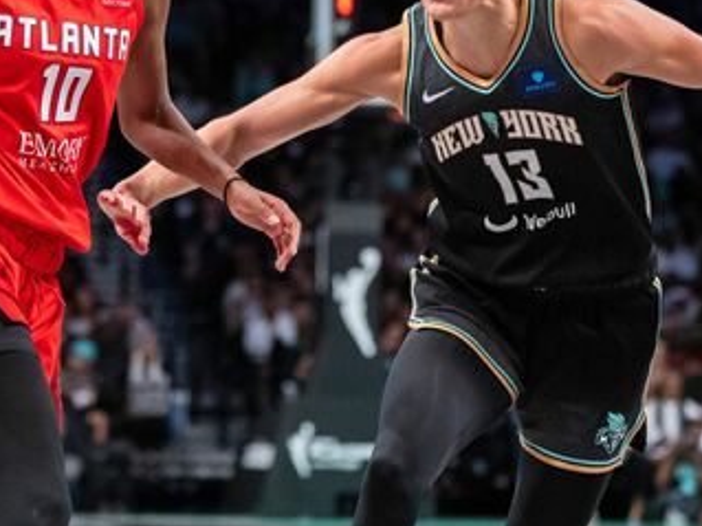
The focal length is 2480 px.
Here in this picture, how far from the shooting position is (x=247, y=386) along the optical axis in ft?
69.9

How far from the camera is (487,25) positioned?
594 centimetres

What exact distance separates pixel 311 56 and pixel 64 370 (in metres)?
4.34

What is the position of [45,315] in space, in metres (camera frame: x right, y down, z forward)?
(-0.67, 0.12, 5.40)

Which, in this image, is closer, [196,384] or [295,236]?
[295,236]

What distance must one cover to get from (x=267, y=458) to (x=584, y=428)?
43.2ft

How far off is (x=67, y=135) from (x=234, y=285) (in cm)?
1666

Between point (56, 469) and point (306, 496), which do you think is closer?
point (56, 469)

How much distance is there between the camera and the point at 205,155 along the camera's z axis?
5787mm

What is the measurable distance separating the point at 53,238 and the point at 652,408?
14331 millimetres

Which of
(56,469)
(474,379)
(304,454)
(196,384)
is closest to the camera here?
(56,469)

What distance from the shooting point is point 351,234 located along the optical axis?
17196 millimetres

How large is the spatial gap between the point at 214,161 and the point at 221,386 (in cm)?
1582

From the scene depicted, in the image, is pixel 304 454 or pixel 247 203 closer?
pixel 247 203

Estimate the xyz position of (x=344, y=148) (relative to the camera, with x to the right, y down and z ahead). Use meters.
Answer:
(-0.05, -0.80, 17.42)

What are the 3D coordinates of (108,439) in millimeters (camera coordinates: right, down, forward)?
(-1918, 1398, 19633)

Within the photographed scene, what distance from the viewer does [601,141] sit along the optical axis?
5926mm

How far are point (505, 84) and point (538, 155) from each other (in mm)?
183

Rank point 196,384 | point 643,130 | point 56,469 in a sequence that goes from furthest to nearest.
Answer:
point 643,130, point 196,384, point 56,469

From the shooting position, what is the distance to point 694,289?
23270mm

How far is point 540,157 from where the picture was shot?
19.4 feet

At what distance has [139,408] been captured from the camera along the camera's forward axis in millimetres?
19841

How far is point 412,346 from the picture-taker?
5978mm
